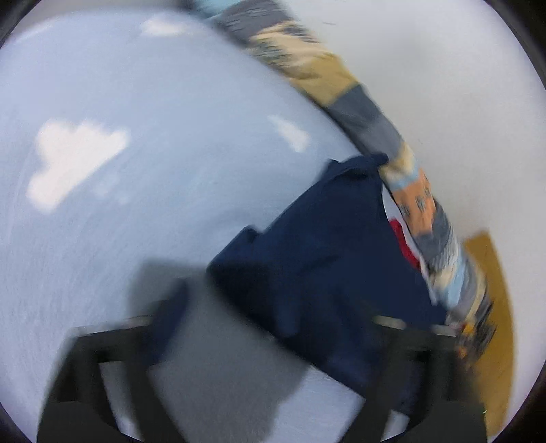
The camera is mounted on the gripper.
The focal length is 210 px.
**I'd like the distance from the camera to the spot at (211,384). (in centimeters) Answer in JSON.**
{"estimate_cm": 10.8}

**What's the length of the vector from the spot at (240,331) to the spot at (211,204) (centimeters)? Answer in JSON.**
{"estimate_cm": 10.3}

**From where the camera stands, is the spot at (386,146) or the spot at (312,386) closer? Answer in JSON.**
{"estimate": "spot at (312,386)"}

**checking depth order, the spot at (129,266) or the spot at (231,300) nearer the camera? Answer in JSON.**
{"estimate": "spot at (129,266)"}

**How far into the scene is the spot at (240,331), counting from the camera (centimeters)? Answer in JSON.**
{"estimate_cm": 13.9}

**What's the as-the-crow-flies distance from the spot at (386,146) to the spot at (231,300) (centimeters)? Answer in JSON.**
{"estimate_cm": 52.4}

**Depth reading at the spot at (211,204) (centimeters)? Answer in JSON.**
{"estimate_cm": 17.0}

